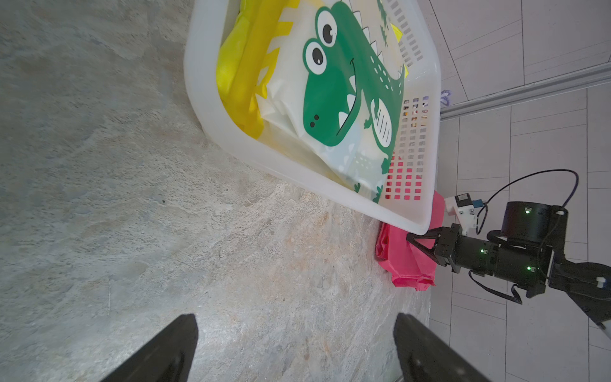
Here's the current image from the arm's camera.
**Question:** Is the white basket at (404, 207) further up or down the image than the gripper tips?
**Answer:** In the image, the white basket at (404, 207) appears further up.

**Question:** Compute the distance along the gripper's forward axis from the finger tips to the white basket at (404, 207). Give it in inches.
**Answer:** Around 8.9 inches to go.

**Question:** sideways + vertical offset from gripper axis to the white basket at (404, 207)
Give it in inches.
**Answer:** Move the gripper 6.4 inches to the right and 3.0 inches down.

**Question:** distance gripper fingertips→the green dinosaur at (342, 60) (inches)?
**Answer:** Close to 7.8 inches.

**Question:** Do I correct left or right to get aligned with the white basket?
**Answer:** Going by the photo, right.

